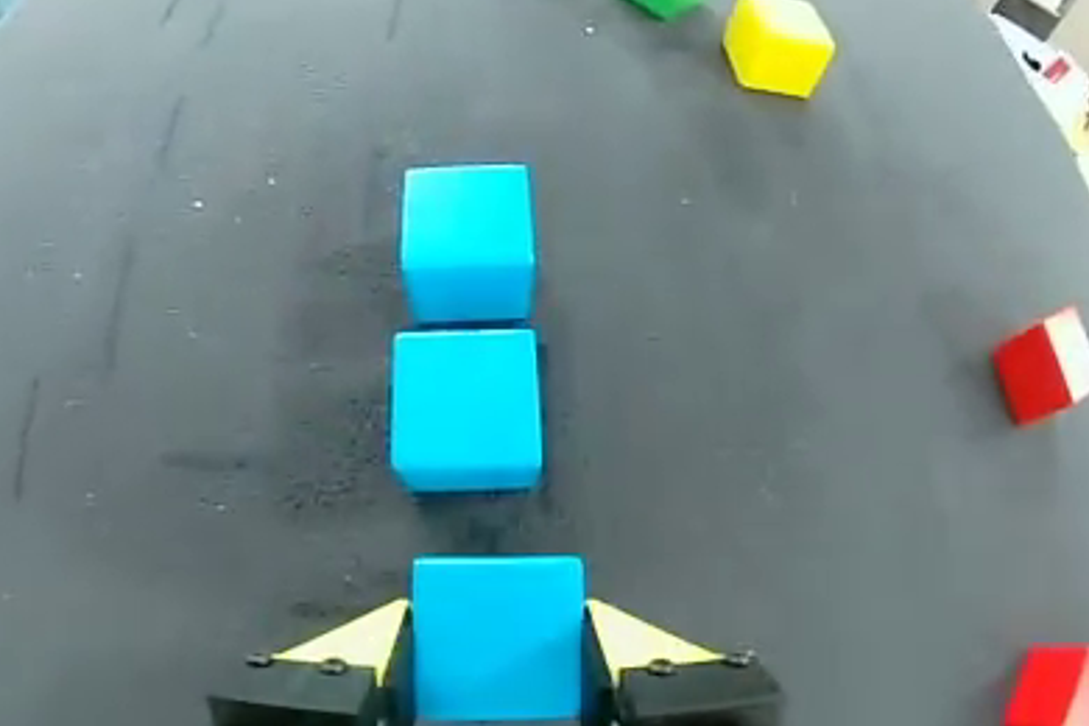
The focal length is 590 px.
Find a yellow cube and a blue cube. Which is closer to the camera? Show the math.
Yellow cube: pixel (777, 37), depth ≈ 16.4 cm
Blue cube: pixel (464, 428), depth ≈ 12.0 cm
Comparison: 12.0 < 16.4
Answer: blue cube
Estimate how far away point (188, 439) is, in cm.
14.8
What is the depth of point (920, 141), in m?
0.188
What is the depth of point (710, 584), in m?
0.137
